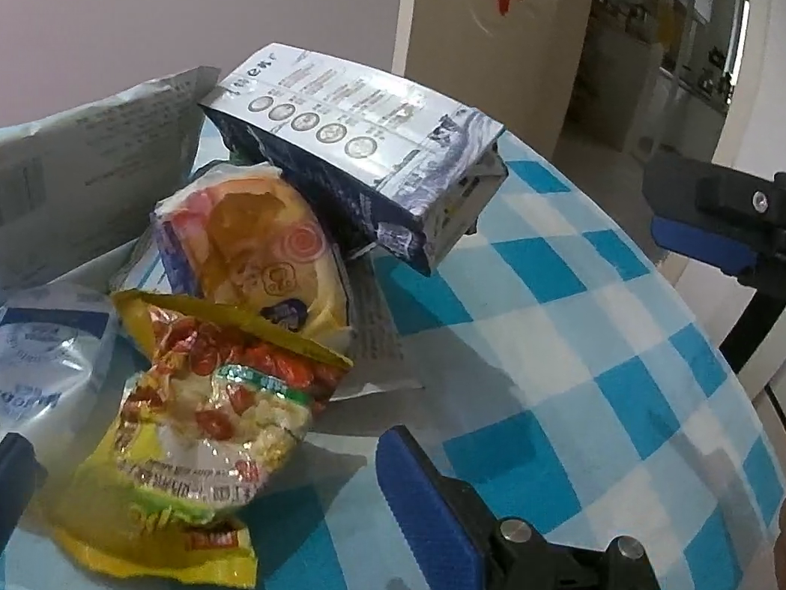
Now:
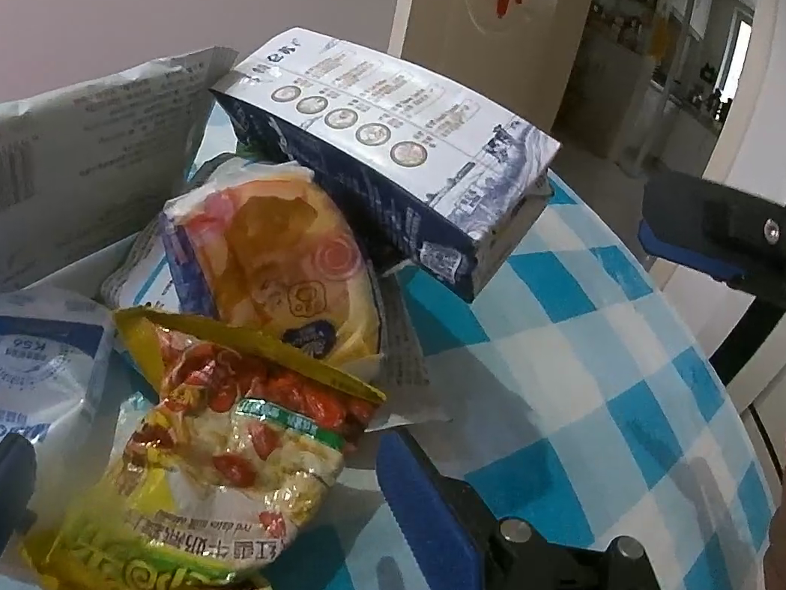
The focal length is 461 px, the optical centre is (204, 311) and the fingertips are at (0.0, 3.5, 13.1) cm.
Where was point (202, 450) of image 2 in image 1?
[187, 407]
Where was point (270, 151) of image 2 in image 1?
[254, 155]
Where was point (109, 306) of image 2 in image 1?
[112, 295]
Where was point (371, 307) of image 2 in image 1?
[337, 285]
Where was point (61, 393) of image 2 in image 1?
[72, 368]
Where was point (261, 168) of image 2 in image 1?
[236, 169]
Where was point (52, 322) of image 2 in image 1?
[64, 311]
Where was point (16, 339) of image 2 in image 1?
[34, 326]
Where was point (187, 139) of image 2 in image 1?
[181, 149]
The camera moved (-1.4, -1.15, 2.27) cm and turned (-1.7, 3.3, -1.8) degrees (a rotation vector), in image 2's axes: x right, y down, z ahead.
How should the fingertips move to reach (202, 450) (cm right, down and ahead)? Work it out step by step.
Match in image 1: (187, 407)
Lens distortion: small
Corrected for the turn = (187, 407) rotated by (1.7, -3.3, 1.8) degrees = (158, 392)
Shift in y = 392 − 450 = -58 px
Pixels from centre = 392 − 311 = 81 px
Depth = (focal length × move down − pixels from centre × move ahead) ÷ shift = (461 × (-1.15) − 81 × 2.27) ÷ (-58) = (-530.15 − 183.87) ÷ (-58) = -714.02 ÷ (-58) = 12.3 cm
Right of the camera = (x − centre x) × depth ÷ focal length = (202 − 204) × 12.3 ÷ 461 = -0.1 cm
Down from the camera = (y − centre y) × depth ÷ focal length = (450 − 311) × 12.3 ÷ 461 = 3.7 cm
Offset = (right, down, depth) − fingertips = (-0.1, 3.7, 12.3) − (0.0, 3.5, 13.1) = (-0.1, 0.2, -0.8) cm
Is that point where the fingertips would close? yes
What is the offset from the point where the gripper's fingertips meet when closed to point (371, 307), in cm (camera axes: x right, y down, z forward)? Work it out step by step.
Match in image 1: (337, 285)
Lens distortion: small
Corrected for the turn = (337, 285) rotated by (1.7, -3.3, 1.8) degrees = (310, 275)
Shift in x = 310 − 371 = -61 px
Pixels from centre = 310 − 204 = 106 px
Depth = (focal length × move right − pixels from centre × move ahead) ÷ shift = (461 × (-1.4) − 106 × 2.27) ÷ (-61) = (-645.4 − 240.62) ÷ (-61) = -886.02 ÷ (-61) = 14.5 cm
Right of the camera ≈ 5.5 cm
Down from the camera ≈ -0.1 cm
Offset = (right, down, depth) − fingertips = (5.5, -0.1, 14.5) − (0.0, 3.5, 13.1) = (5.5, -3.6, 1.4) cm
Is that point where the fingertips would close? no
